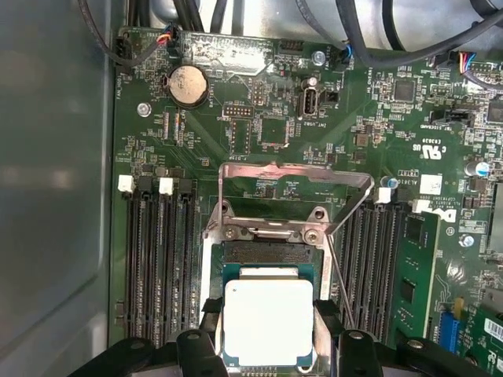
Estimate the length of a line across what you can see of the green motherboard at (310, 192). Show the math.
Physical span ≈ 22.0 cm
Opposite edges: (118, 188), (495, 196)
Span in pixels = √((495 − 118)² + (196 − 188)²) = 377 px
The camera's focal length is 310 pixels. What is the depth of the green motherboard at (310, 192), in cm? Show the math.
Depth = focal length × physical span / span in pixels = 310 × 22.0 / 377 = 18.1 cm
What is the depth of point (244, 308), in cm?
14.1
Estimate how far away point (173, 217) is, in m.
0.176
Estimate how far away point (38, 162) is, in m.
0.112
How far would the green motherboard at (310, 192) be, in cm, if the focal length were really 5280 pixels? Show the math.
Depth = focal length × physical span / span in pixels = 5280 × 22.0 / 377 = 308.1 cm
